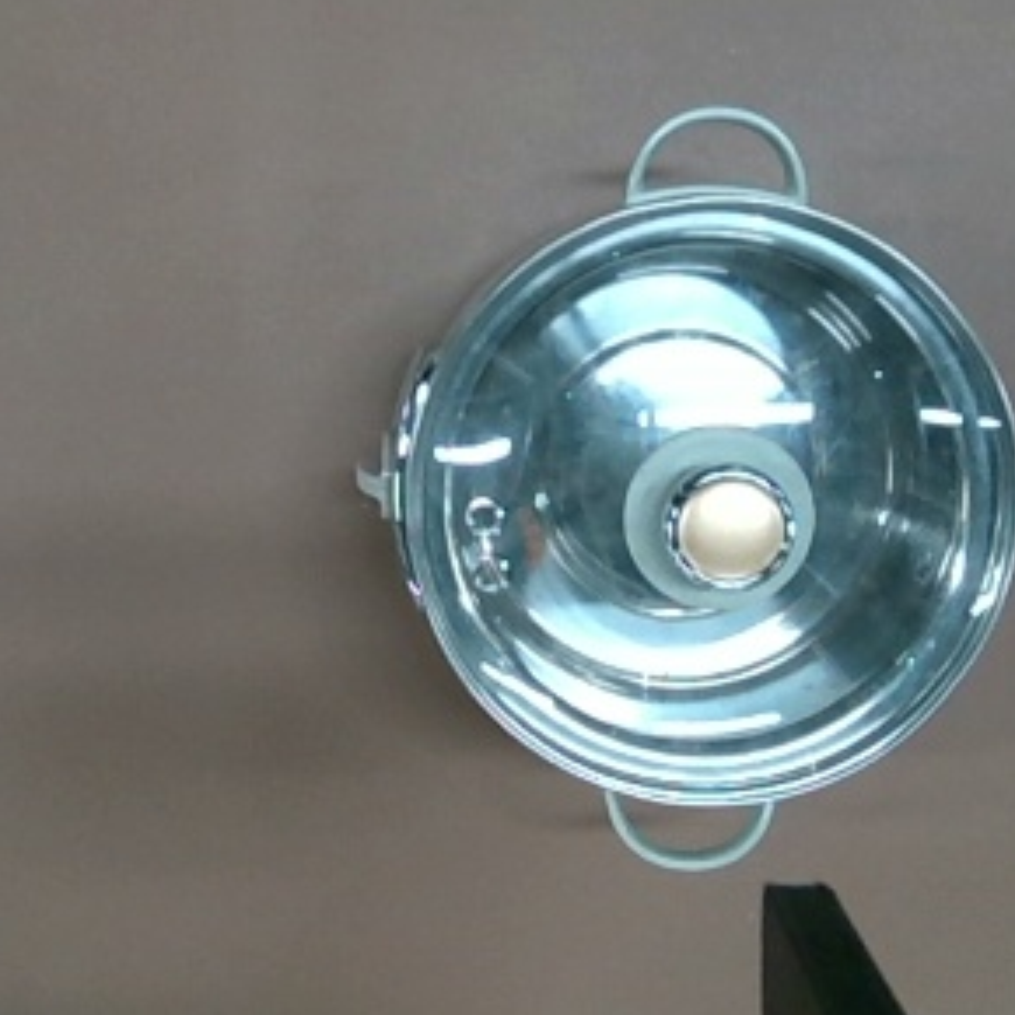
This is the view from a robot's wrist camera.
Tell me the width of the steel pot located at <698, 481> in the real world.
238 millimeters

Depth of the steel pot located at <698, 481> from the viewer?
480 millimeters

